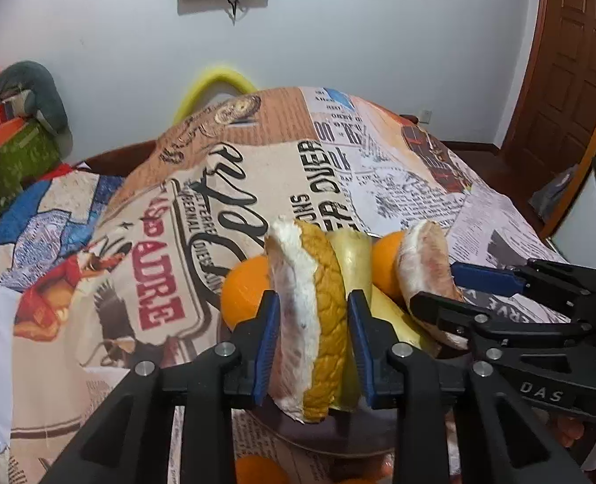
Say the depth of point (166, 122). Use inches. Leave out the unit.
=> 46.2
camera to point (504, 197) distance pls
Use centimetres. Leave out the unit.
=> 37.0
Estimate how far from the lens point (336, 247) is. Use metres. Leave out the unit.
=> 0.161
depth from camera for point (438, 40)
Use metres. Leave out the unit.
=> 1.094
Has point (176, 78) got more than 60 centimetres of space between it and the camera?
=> Yes.
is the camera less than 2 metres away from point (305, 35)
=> Yes.
